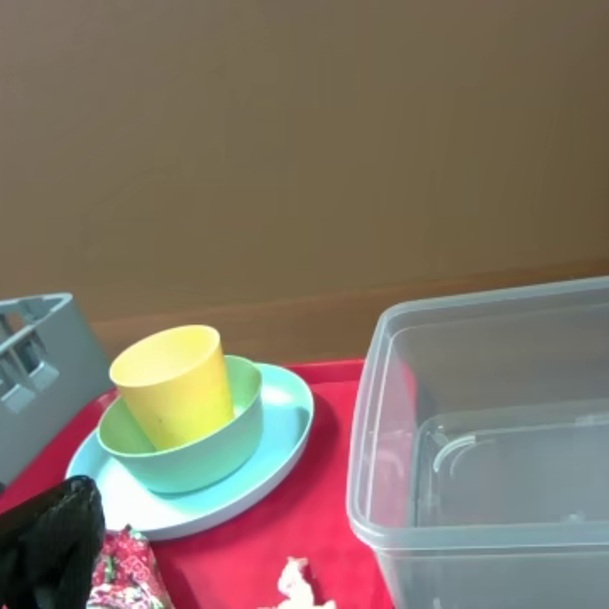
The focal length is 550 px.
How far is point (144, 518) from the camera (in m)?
0.35
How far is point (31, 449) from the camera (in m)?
0.42
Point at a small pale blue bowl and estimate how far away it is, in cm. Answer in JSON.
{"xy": [176, 471], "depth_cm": 35.2}
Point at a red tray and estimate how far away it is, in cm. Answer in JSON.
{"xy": [222, 565], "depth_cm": 31.6}
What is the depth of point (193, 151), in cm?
59.6
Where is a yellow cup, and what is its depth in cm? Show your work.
Position in the image: (170, 373)
Edges: (128, 407), (223, 366)
Apparent size = √((223 - 128)² + (407 - 366)²) = 103 px
Real size ≈ 6.4 cm
Depth = focal length · real size / apparent size = 550 · 6.4 / 103 = 34.2 cm
